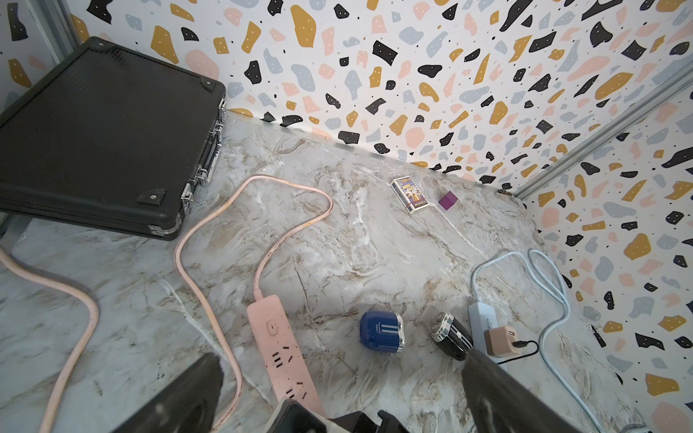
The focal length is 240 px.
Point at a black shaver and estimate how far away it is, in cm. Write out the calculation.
Pixel: (449, 338)
Endpoints: (440, 348), (462, 324)
Size in pixels = √((462 − 440)² + (348 − 324)²) = 33 px
Actual size ≈ 5.5 cm
Depth = focal length × actual size / size in pixels = 240 × 5.5 / 33 = 40.0 cm
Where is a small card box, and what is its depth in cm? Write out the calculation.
Pixel: (410, 195)
Endpoints: (399, 178), (419, 209)
Size in pixels = √((419 − 399)² + (209 − 178)²) = 37 px
Actual size ≈ 8.7 cm
Depth = focal length × actual size / size in pixels = 240 × 8.7 / 37 = 56.4 cm
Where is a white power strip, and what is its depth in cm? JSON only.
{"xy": [478, 314], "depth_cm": 46.3}
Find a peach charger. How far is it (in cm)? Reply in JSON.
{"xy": [499, 341], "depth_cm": 40.9}
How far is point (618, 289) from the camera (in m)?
0.62
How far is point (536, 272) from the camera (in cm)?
64.2
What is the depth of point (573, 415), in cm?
46.1
